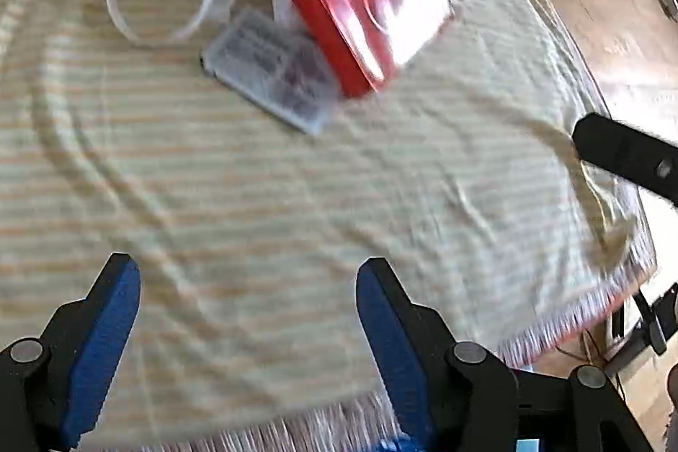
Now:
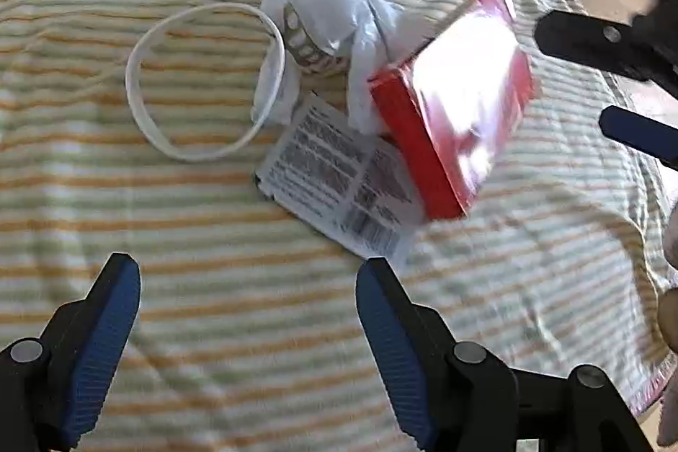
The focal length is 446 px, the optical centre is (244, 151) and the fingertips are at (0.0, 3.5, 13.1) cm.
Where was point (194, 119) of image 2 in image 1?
[156, 21]
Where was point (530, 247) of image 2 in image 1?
[450, 134]
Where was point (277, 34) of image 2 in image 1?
out of view
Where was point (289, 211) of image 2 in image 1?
[227, 84]
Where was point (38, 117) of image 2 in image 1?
[39, 21]
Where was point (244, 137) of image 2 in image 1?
[189, 27]
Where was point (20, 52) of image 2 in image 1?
out of view
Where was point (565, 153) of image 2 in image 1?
[490, 68]
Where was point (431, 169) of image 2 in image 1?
[344, 59]
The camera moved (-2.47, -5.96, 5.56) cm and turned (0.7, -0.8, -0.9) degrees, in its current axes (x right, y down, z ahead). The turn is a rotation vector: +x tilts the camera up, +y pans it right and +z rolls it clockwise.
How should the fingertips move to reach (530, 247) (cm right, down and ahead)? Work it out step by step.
Match in image 1: (450, 134)
Lens distortion: too large to triangulate
Depth by eye ≈ 21.1 cm
Right of the camera ≈ 16.3 cm
Down from the camera ≈ 5.5 cm
Offset = (right, down, depth) - fingertips = (16.3, 5.5, 21.1) - (0.0, 3.5, 13.1) = (16.3, 2.0, 8.0) cm
Would closing now pinch that exact spot? no
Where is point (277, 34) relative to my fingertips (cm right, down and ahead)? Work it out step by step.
Match in image 1: out of view, so can't triangulate
Depth by eye ≈ 17.1 cm
Right of the camera = (x - centre x) * depth / focal length = (277 - 244) * 17.1 / 446 = 1.3 cm
Down from the camera = (y - centre y) * depth / focal length = (34 - 151) * 17.1 / 446 = -4.5 cm
Offset = (right, down, depth) - fingertips = (1.3, -4.5, 17.1) - (0.0, 3.5, 13.1) = (1.3, -8.0, 4.0) cm
Would closing now pinch that exact spot? no
